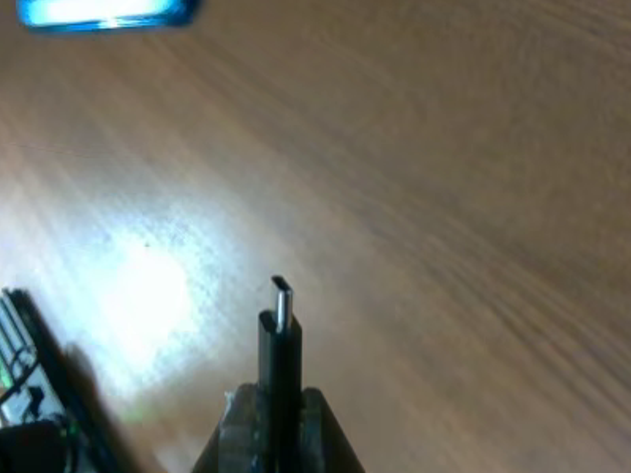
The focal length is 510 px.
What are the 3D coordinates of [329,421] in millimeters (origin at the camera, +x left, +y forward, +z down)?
(-2, 77, 27)

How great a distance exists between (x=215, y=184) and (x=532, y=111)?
0.834 ft

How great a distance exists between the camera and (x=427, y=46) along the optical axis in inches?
14.17

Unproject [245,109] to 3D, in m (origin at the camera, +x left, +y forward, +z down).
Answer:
(0.060, 0.436, -0.109)

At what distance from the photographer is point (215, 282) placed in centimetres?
43.3

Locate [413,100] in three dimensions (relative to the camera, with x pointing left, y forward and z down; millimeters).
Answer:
(-68, 361, -95)

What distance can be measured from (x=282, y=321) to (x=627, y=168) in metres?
0.276

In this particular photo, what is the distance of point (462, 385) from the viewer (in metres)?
0.326

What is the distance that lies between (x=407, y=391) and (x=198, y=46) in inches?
13.89

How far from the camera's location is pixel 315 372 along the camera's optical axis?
14.85 inches

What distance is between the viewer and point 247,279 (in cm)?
41.6

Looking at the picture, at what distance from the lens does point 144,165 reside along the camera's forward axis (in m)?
0.492

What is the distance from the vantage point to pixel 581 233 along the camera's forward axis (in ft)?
0.991

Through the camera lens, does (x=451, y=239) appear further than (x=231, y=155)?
No

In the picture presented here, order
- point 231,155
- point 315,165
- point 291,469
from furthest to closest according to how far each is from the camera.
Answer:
point 231,155 > point 315,165 > point 291,469

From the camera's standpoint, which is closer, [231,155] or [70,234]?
[231,155]

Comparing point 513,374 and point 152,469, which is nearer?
point 513,374

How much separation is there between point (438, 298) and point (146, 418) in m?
0.288

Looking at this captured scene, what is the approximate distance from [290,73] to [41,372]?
1.234ft

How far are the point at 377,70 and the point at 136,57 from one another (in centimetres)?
27.6

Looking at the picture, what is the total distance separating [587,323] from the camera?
29.6 centimetres

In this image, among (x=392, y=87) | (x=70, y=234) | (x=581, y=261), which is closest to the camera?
(x=581, y=261)

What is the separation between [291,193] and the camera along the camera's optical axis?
15.88 inches
